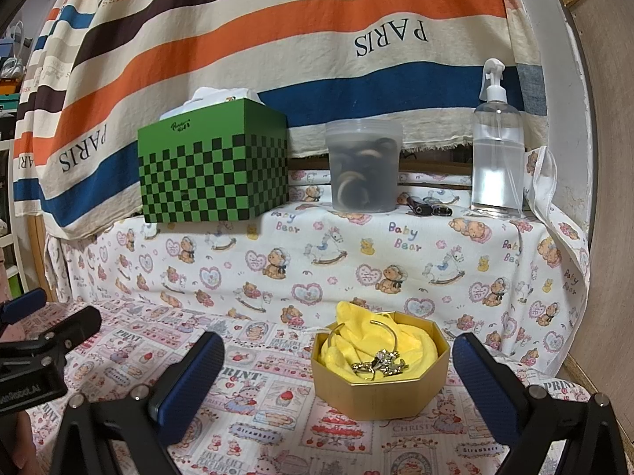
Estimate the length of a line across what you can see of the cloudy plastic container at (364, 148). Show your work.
Actual size ~ 7.7 cm
Edges: (329, 165), (398, 165)
Apparent size = 398 - 329 = 69 px
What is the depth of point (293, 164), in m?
0.384
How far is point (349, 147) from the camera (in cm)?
27.5
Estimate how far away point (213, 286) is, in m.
0.328
